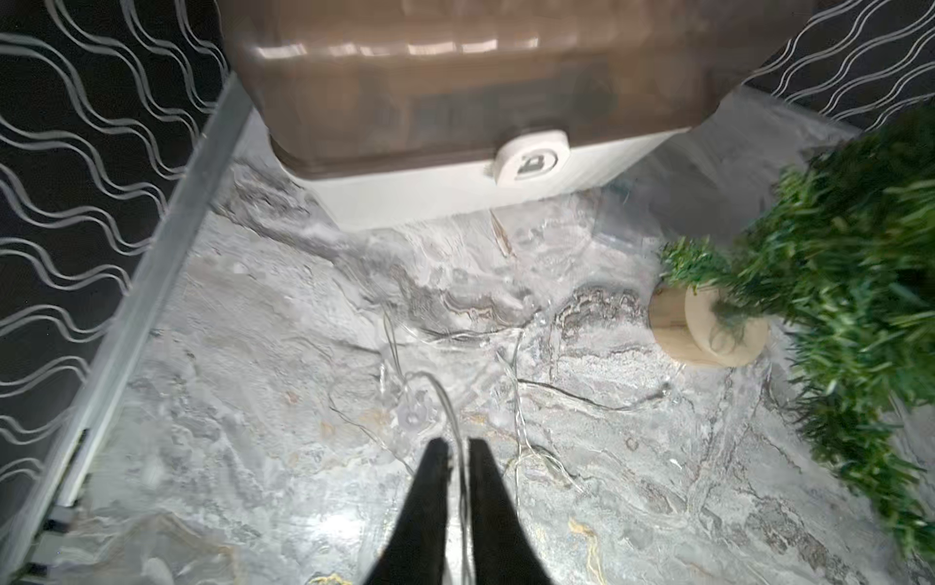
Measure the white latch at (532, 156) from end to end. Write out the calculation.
Actual span ≈ 5.1 cm
Edges: (492, 169), (568, 146)
Apparent span = sqrt((568 - 492)^2 + (169 - 146)^2) = 79 px
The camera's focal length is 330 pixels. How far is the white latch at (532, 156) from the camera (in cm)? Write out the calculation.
Depth = focal length * actual span / apparent span = 330 * 5.1 / 79 = 21.3 cm
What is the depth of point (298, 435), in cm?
30.2
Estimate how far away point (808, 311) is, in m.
0.187
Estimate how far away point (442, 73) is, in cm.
15.4
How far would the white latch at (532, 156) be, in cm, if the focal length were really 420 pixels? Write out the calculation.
Depth = focal length * actual span / apparent span = 420 * 5.1 / 79 = 27.1 cm
